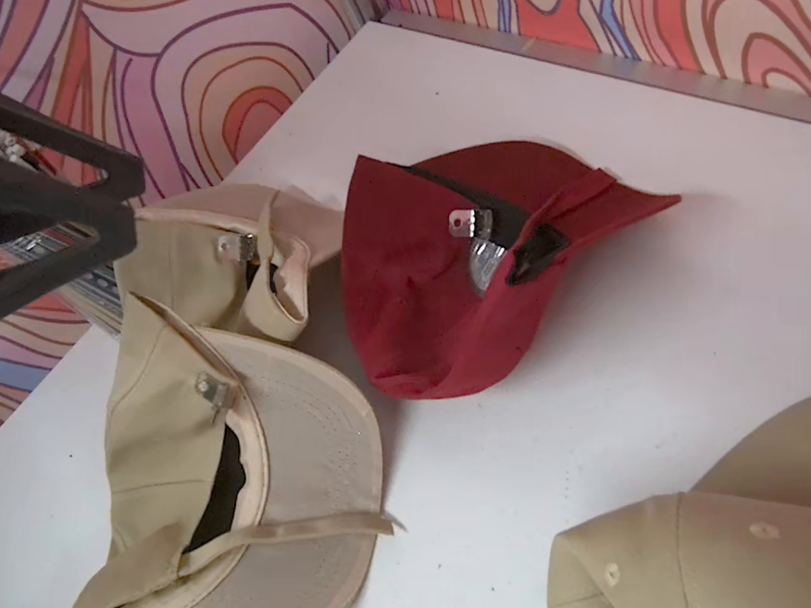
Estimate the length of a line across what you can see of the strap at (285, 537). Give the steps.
Actual size ≈ 12.6 cm
Edge pixels: (180, 559), (386, 516)
Apparent size = √((386 − 180)² + (559 − 516)²) = 210 px
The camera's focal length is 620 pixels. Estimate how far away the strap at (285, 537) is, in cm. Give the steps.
Distance = focal length × actual size / apparent size = 620 × 12.6 / 210 = 37.2 cm
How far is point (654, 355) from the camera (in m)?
0.39
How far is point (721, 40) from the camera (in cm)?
46.7
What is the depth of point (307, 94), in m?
0.69
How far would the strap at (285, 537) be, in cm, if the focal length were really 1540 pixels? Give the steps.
Distance = focal length × actual size / apparent size = 1540 × 12.6 / 210 = 92.4 cm
